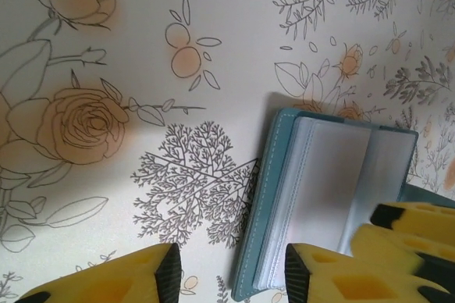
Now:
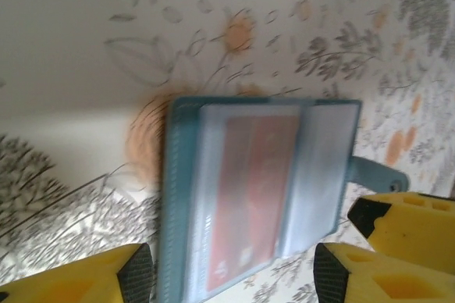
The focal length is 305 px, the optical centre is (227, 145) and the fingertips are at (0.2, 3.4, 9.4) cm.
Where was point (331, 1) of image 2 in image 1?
[416, 38]
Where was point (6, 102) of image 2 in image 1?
[218, 100]
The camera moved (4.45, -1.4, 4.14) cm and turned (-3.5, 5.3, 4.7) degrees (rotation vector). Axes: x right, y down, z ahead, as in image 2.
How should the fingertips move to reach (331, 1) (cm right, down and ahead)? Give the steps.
Match in image 1: (416, 38)
Lens distortion: small
Without the rotation = (416, 38) rotated by (3.5, -5.3, -4.7) degrees = (373, 9)
Parallax in x = 373 - 331 = 42 px
Pixels from centre = 373 - 227 = 146 px
Depth = (focal length * move right - pixels from centre * move ahead) / parallax = (305 * 4.45 - 146 * 4.14) / 42 = (1357.25 - 604.44) / 42 = 752.81 / 42 = 17.9 cm
Right of the camera = (x - centre x) * depth / focal length = (331 - 227) * 17.9 / 305 = 6.1 cm
Down from the camera = (y - centre y) * depth / focal length = (1 - 145) * 17.9 / 305 = -8.5 cm
Offset = (right, down, depth) - fingertips = (6.1, -8.5, 17.9) - (0.2, 3.4, 9.4) = (5.9, -11.9, 8.5) cm
Would the fingertips close on that exact spot? no
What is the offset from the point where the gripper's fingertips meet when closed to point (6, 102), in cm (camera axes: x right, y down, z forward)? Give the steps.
Match in image 1: (218, 100)
Lens distortion: small
Without the rotation = (218, 100) rotated by (3.5, -5.3, -4.7) degrees = (185, 82)
Parallax in x = 185 - 6 = 179 px
Pixels from centre = 185 - 227 = -42 px
Depth = (focal length * move right - pixels from centre * move ahead) / parallax = (305 * 4.45 - (-42) * 4.14) / 179 = (1357.25 - (-173.88)) / 179 = 1531.13 / 179 = 8.6 cm
Right of the camera = (x - centre x) * depth / focal length = (6 - 227) * 8.6 / 305 = -6.2 cm
Down from the camera = (y - centre y) * depth / focal length = (102 - 145) * 8.6 / 305 = -1.2 cm
Offset = (right, down, depth) - fingertips = (-6.2, -1.2, 8.6) - (0.2, 3.4, 9.4) = (-6.4, -4.6, -0.8) cm
Would the fingertips close on that exact spot? no
